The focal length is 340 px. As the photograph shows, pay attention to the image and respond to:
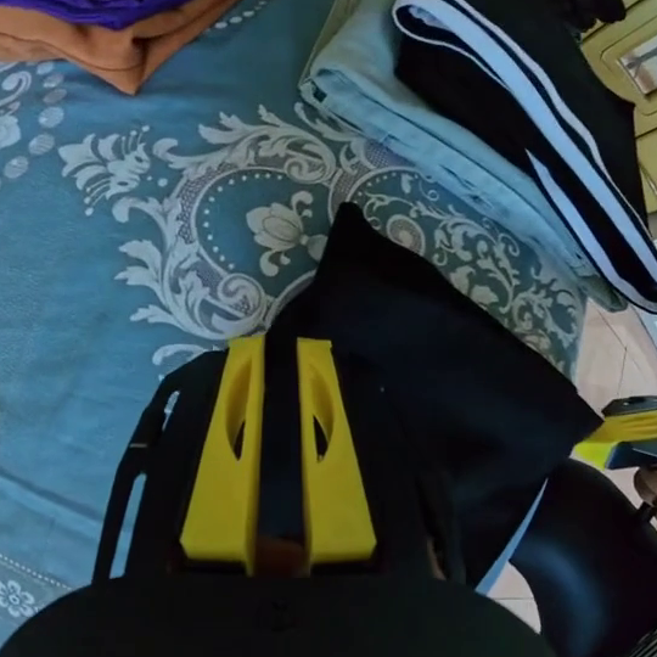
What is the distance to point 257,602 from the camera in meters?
0.044

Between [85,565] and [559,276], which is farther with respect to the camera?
[559,276]

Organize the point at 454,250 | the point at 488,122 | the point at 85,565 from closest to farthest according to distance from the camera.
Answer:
the point at 85,565
the point at 488,122
the point at 454,250

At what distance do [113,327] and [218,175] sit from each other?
0.435 feet

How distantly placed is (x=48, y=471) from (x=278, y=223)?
24.7cm

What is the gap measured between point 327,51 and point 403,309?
0.670 feet

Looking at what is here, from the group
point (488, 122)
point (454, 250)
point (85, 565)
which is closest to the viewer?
point (85, 565)

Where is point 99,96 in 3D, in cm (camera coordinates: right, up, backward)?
(-17.7, 19.6, -20.3)

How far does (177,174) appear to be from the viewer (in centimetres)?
22.2

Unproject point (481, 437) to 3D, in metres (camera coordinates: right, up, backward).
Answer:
(0.135, -0.090, -0.275)

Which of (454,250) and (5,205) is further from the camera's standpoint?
(454,250)

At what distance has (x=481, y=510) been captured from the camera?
27.3 cm

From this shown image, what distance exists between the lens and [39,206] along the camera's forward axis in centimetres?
18.5

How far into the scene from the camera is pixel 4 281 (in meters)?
0.172

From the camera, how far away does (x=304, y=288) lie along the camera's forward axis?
24.5 centimetres

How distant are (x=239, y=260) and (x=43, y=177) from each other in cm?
17.0

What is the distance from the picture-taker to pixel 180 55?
22.9 centimetres

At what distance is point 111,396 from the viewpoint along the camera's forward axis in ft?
0.641

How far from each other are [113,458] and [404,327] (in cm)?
23.0

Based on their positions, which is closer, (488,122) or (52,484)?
(52,484)

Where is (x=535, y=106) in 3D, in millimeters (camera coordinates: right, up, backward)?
(151, 156, -193)

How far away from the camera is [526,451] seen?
0.931ft

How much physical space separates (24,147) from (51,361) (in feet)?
0.581
